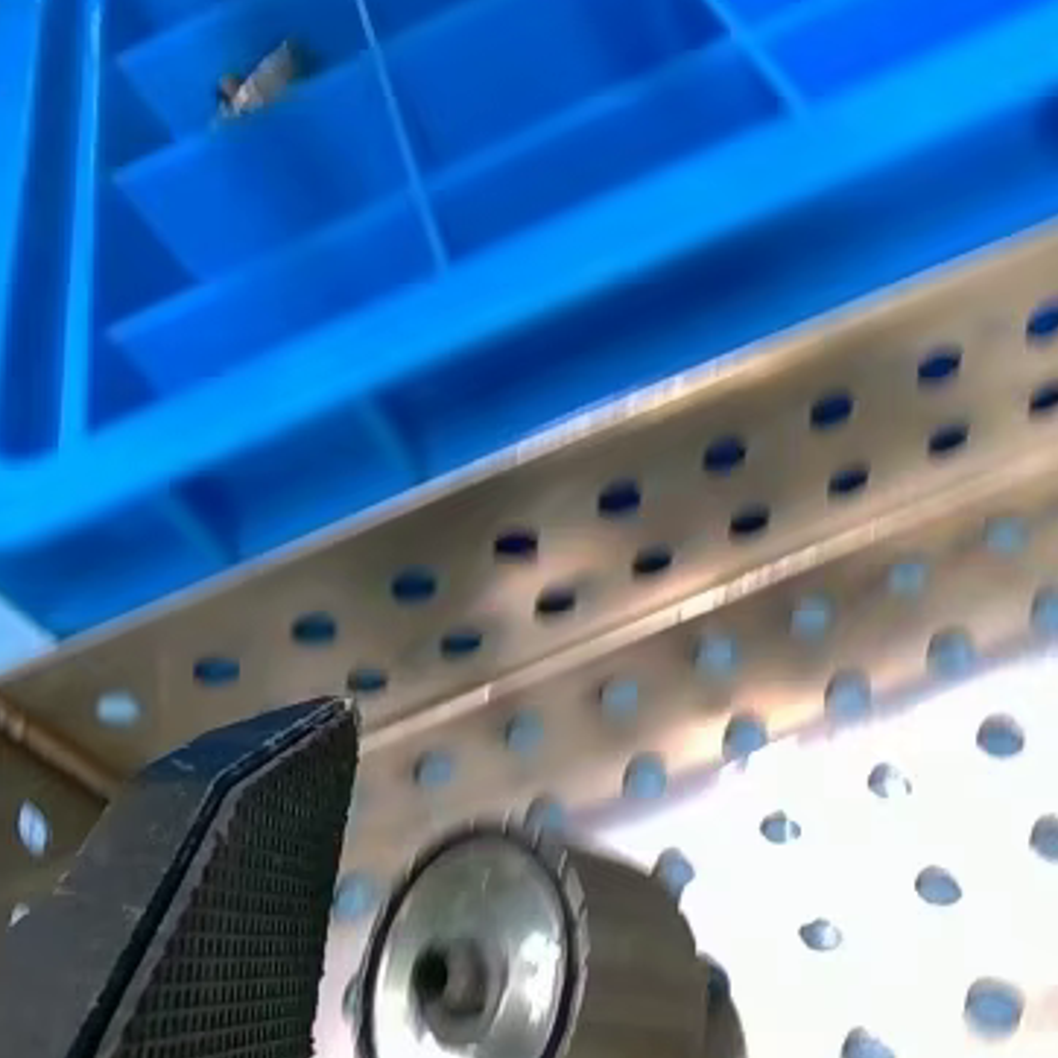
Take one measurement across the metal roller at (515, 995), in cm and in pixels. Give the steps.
True span ≈ 3.6 cm
Edges: (367, 972), (702, 1024)
Apparent span = sqrt((702 - 367)^2 + (1024 - 972)^2) = 339 px
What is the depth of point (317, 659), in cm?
15.3
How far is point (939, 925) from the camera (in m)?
0.132
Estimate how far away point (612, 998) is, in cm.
11.1
